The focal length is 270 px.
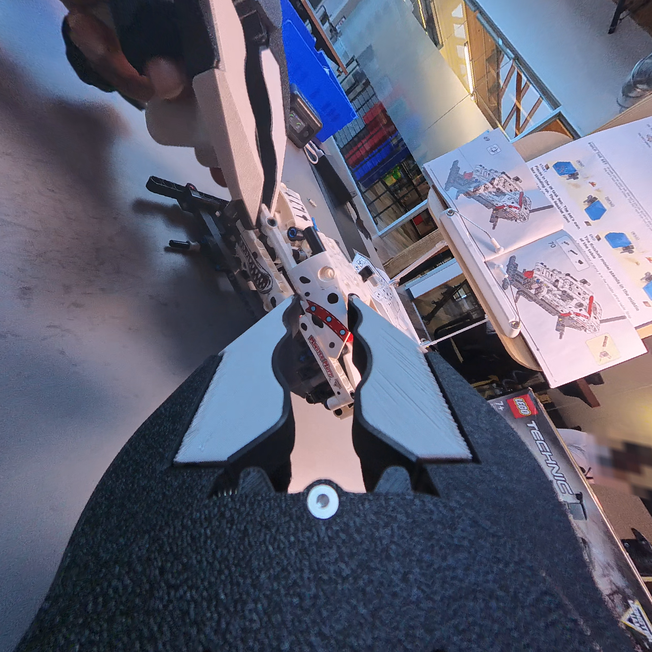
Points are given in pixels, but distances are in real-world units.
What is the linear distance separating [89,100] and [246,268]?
161 millimetres

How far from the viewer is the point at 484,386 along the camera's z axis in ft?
6.484

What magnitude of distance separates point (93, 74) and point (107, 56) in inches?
1.38

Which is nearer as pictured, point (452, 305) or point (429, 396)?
point (429, 396)

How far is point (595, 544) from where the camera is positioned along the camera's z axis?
0.302 metres

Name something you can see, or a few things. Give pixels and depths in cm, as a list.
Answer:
- open instruction booklet (550, 247): 39.4 cm

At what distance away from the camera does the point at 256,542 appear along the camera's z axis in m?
0.046

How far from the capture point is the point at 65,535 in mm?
96

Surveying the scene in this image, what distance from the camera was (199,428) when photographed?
7.0 cm

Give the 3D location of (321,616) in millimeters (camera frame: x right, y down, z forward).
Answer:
(-1, 42, 39)

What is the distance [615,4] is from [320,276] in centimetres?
521.8

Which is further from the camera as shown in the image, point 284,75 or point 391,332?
point 284,75

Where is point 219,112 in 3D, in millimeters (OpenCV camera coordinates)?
(-47, -95, 122)

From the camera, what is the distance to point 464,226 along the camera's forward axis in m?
0.417

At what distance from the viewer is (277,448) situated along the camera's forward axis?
71 millimetres

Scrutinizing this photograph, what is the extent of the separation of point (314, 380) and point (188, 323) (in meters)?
0.087

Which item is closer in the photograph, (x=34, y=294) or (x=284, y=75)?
(x=34, y=294)

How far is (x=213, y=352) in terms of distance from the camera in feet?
0.580
